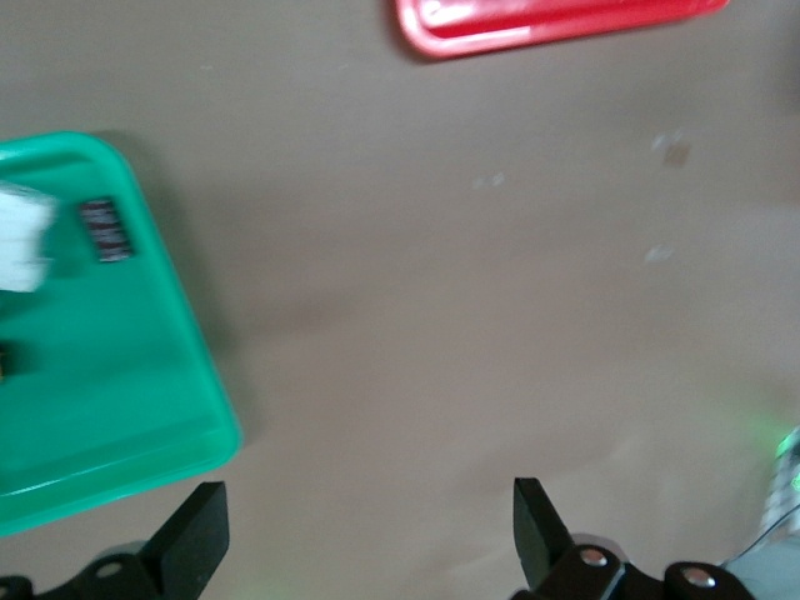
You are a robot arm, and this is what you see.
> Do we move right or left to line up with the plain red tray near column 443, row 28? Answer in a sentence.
The side of the gripper that the plain red tray near column 443, row 28 is on is the right.
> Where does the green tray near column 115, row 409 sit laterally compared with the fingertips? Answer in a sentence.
Lining my fingers up with the green tray near column 115, row 409 takes a sideways move of 0.274 m to the left.
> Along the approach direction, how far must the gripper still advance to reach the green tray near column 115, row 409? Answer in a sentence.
Measured along the approach axis, the fingertips are short of the green tray near column 115, row 409 by 0.303 m.
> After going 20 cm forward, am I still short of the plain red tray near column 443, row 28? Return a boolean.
True
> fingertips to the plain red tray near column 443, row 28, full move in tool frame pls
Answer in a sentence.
In gripper coordinates, the offset from the fingertips to the plain red tray near column 443, row 28 is 0.044 m to the right, 0.281 m up and 0.282 m forward.
